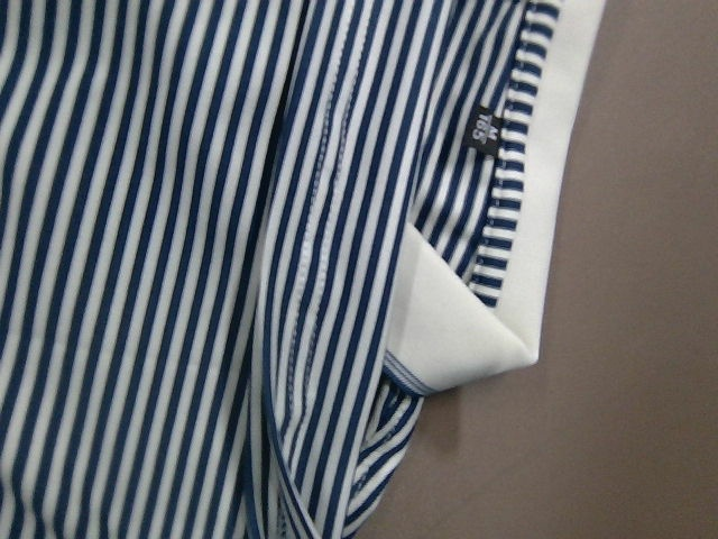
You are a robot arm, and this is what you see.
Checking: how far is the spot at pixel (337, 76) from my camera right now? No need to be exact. 6 inches
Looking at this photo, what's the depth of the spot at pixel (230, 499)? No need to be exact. 6 inches
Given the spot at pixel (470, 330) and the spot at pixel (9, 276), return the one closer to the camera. the spot at pixel (9, 276)
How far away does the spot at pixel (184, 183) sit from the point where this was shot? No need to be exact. 6 inches
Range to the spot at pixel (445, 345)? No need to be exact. 7 inches
